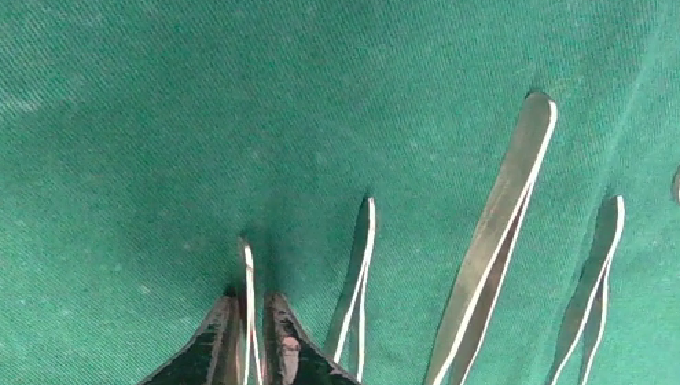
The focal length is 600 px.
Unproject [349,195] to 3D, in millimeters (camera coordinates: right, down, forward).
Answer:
(2, 1, 139)

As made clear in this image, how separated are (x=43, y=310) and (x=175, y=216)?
37 millimetres

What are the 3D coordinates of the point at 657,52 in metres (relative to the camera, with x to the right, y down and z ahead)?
(0.074, -0.033, 0.154)

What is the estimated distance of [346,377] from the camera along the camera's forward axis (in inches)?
3.60

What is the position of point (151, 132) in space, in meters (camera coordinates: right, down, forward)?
(-0.036, -0.012, 0.111)

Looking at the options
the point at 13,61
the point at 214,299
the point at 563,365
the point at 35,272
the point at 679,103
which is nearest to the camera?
the point at 13,61

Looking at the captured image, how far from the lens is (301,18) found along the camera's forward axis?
4.42 inches

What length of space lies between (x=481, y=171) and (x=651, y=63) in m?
0.047

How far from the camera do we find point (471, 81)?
13.6 cm

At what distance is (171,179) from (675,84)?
12.8cm

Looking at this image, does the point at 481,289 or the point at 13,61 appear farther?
the point at 481,289

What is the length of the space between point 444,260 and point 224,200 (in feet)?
0.222

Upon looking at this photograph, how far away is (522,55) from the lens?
138mm

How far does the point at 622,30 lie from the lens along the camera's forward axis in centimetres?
14.6

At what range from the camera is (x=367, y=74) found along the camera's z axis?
0.125 meters

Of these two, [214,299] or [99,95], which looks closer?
[99,95]

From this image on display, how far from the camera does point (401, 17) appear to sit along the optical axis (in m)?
0.121

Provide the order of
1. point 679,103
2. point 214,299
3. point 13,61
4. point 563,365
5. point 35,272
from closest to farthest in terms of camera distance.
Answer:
point 13,61 → point 35,272 → point 214,299 → point 679,103 → point 563,365

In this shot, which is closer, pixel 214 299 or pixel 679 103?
pixel 214 299

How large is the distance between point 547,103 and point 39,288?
0.123m

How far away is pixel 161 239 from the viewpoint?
125mm

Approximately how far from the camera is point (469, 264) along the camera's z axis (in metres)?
0.169

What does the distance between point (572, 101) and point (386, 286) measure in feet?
0.210
